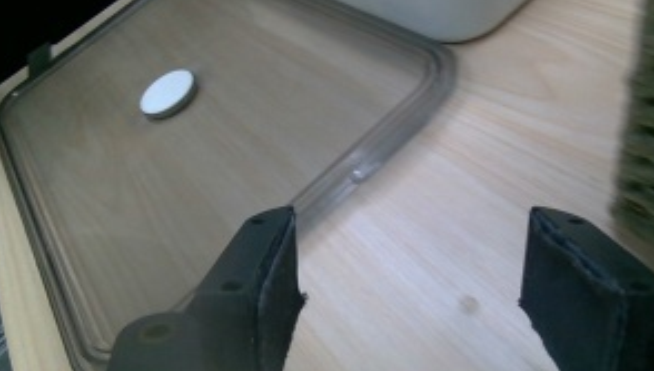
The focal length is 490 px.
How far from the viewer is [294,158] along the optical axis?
0.222 m

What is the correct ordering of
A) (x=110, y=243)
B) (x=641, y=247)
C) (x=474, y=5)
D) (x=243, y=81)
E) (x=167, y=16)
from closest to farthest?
(x=641, y=247), (x=474, y=5), (x=110, y=243), (x=243, y=81), (x=167, y=16)

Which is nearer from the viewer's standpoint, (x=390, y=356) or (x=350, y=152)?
(x=390, y=356)

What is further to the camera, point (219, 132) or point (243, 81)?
point (243, 81)

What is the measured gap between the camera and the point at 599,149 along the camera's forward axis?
16.4cm

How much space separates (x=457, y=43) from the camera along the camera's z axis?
228mm

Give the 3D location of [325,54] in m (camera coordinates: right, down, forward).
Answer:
(0.000, -0.070, 0.262)

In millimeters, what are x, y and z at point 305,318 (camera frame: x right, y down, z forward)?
(-7, 48, 171)

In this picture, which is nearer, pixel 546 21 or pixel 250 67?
pixel 546 21

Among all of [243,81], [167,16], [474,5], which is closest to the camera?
[474,5]

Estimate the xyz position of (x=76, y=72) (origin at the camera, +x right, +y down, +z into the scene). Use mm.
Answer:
(-179, -81, 368)

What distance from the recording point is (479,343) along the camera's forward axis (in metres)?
0.141

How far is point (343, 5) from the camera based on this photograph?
279 millimetres

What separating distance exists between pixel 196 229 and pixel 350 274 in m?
0.081

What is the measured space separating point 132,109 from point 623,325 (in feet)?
0.977

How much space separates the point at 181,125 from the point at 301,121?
77 millimetres

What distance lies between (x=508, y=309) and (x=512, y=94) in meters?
0.095

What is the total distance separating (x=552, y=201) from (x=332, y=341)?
89mm

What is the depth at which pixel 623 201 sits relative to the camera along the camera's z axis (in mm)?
135

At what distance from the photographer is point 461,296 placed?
0.153 metres

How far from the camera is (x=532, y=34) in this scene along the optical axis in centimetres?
21.2

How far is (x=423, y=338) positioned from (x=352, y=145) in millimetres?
93

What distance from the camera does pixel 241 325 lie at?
68 mm
